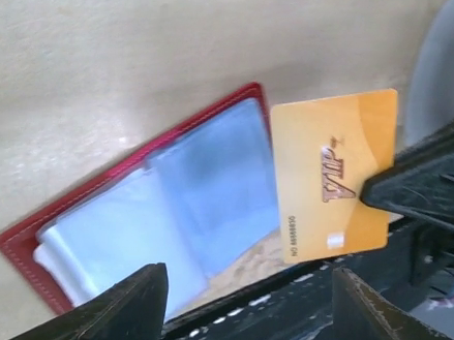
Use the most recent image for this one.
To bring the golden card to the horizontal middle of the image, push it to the left.
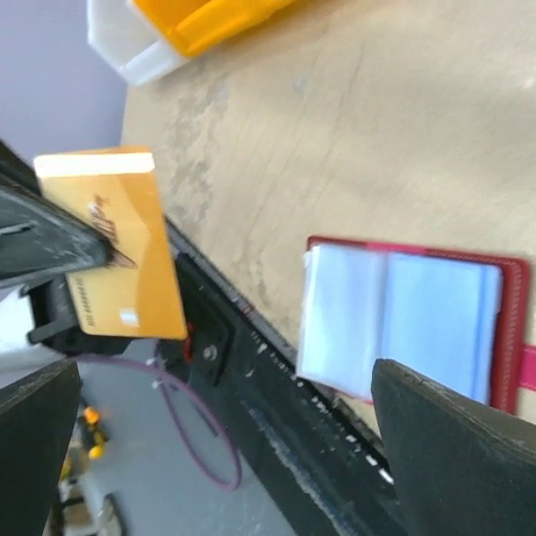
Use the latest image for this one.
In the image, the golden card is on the left.
